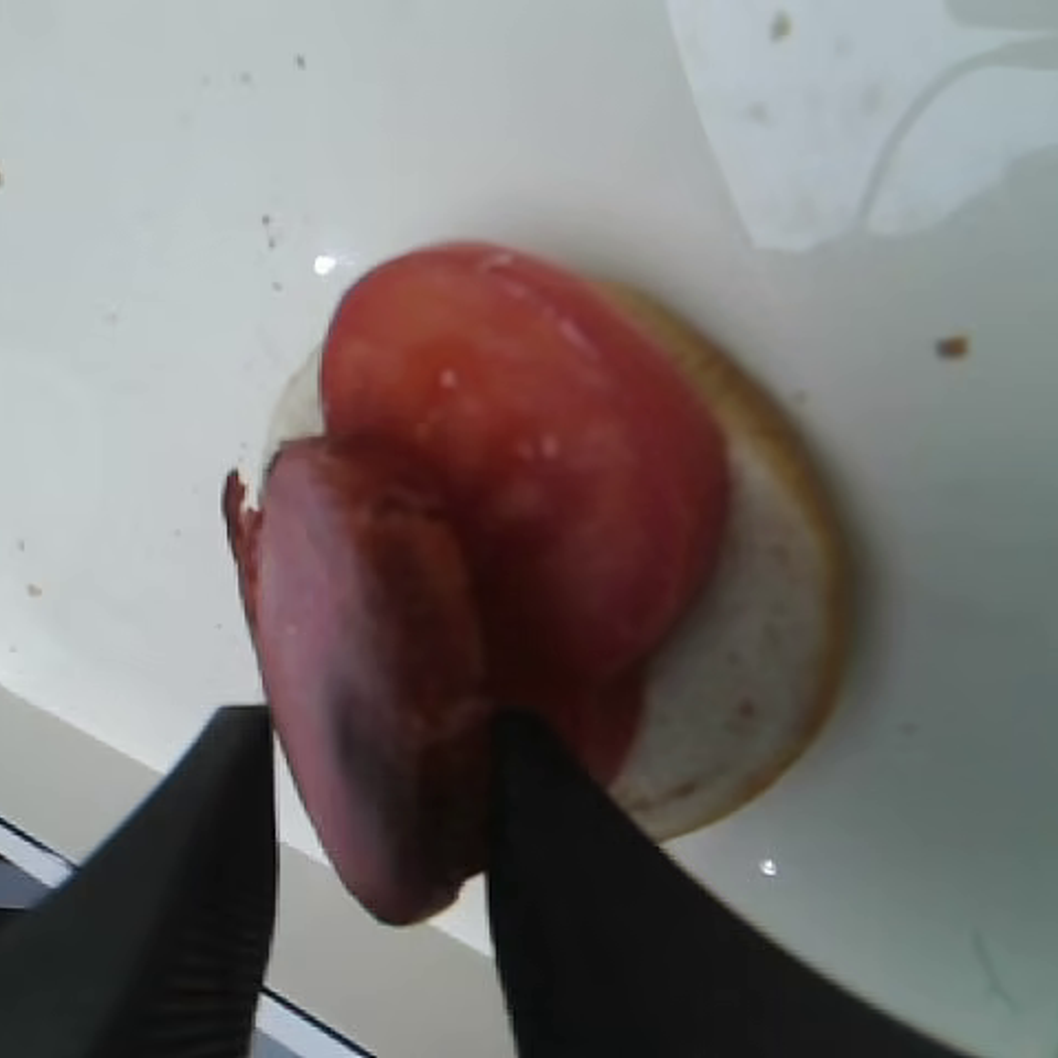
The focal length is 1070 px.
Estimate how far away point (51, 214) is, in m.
0.192
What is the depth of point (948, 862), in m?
0.144
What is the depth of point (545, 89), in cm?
13.5
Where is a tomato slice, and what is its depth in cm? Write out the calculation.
Location: (477, 358)
Edge pixels: (414, 255), (657, 644)
Size in pixels = √((657 − 414)² + (644 − 255)²) = 459 px
Real size ≈ 5.6 cm
Depth = focal length × real size ÷ size in pixels = 1070 × 5.6 ÷ 459 = 13.1 cm
